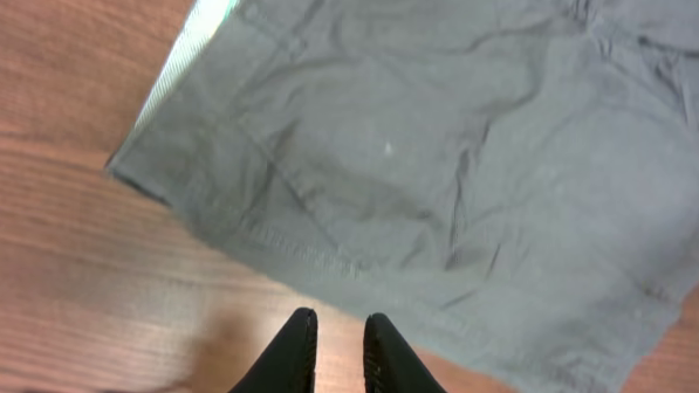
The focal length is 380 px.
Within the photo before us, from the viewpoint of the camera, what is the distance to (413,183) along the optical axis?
11.76 inches

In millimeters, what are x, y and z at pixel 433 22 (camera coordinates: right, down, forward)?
(61, -127, 275)

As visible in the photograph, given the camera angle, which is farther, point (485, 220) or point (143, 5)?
point (485, 220)

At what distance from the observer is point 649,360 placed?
0.404 m

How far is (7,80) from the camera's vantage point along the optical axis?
0.241 meters

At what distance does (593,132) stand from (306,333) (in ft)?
1.083

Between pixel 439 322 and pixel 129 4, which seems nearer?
pixel 129 4

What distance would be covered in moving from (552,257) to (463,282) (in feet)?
0.292

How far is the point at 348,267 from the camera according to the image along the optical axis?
0.296m

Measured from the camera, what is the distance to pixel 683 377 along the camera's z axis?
41.9cm

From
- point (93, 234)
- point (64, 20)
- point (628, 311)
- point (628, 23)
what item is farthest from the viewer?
point (628, 311)

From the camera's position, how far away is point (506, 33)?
0.287 meters

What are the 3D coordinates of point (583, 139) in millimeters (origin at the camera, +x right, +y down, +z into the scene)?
(196, -47, 318)

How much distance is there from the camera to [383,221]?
29.4cm

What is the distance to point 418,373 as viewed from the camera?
63 mm

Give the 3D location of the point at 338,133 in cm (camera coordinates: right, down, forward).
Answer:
(-0.8, -4.6, 28.0)

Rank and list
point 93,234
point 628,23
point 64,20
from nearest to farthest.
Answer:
point 64,20 < point 93,234 < point 628,23

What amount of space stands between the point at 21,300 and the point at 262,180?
0.196m

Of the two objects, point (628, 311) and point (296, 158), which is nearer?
point (296, 158)

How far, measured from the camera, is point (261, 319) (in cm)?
31.1

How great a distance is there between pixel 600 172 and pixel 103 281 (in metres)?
0.413

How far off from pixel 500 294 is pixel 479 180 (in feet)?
0.344

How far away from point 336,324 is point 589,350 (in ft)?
0.843
